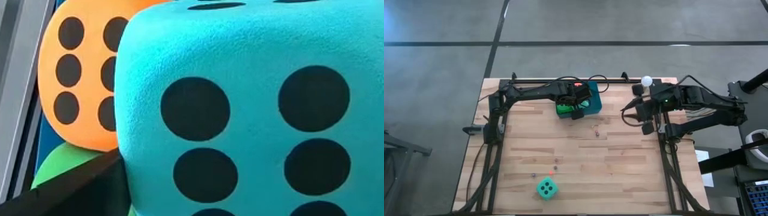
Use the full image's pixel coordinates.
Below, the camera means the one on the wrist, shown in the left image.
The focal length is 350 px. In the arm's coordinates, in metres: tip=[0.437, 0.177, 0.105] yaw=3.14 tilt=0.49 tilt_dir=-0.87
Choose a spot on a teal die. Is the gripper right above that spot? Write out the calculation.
Teal die: pixel (265, 132)
Going straight down, the gripper lands at: (265, 156)
Offset right in the picture: about 0.005 m
Offset up in the picture: about 0.010 m
Picture right, in the arm's axes = (cos(yaw), sin(yaw)) = (cos(3.14), sin(3.14)) = (-1.000, 0.002)
Picture up, in the arm's axes = (-sin(yaw), cos(yaw)) = (-0.002, -1.000)
Move = offset right * picture right + offset up * picture up = 0.005 * (-1.000, 0.002) + 0.010 * (-0.002, -1.000) = (-0.005, -0.010) m
Target = tip + move = (0.437, 0.177) + (-0.005, -0.010) = (0.432, 0.167) m
Length of the move = sqrt((-0.005)^2 + (-0.010)^2) = 0.011 m
Lined up (within 0.02 m)? 0.011 < 0.02, so yes
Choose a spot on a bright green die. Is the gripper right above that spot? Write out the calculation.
Bright green die: pixel (63, 158)
Going straight down, the gripper lands at: (265, 156)
Offset right in the picture: about -0.116 m
Offset up in the picture: about -0.011 m
Picture right, in the arm's axes = (cos(yaw), sin(yaw)) = (cos(3.14), sin(3.14)) = (-1.000, 0.002)
Picture up, in the arm's axes = (-sin(yaw), cos(yaw)) = (-0.002, -1.000)
Move = offset right * picture right + offset up * picture up = -0.116 * (-1.000, 0.002) + (-0.011) * (-0.002, -1.000) = (0.116, 0.011) m
Target = tip + move = (0.437, 0.177) + (0.116, 0.011) = (0.553, 0.188) m
Length of the move = sqrt(0.116^2 + 0.011^2) = 0.117 m
Lined up (within 0.02 m)? 0.117 >= 0.02, so no
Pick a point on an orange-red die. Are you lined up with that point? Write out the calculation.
Orange-red die: pixel (84, 66)
Going straight down, the gripper lands at: (265, 156)
Offset right in the picture: about -0.099 m
Offset up in the picture: about 0.036 m
Picture right, in the arm's axes = (cos(yaw), sin(yaw)) = (cos(3.14), sin(3.14)) = (-1.000, 0.002)
Picture up, in the arm's axes = (-sin(yaw), cos(yaw)) = (-0.002, -1.000)
Move = offset right * picture right + offset up * picture up = -0.099 * (-1.000, 0.002) + 0.036 * (-0.002, -1.000) = (0.099, -0.036) m
Target = tip + move = (0.437, 0.177) + (0.099, -0.036) = (0.536, 0.141) m
Length of the move = sqrt(0.099^2 + (-0.036)^2) = 0.105 m
Lined up (within 0.02 m)? 0.105 >= 0.02, so no
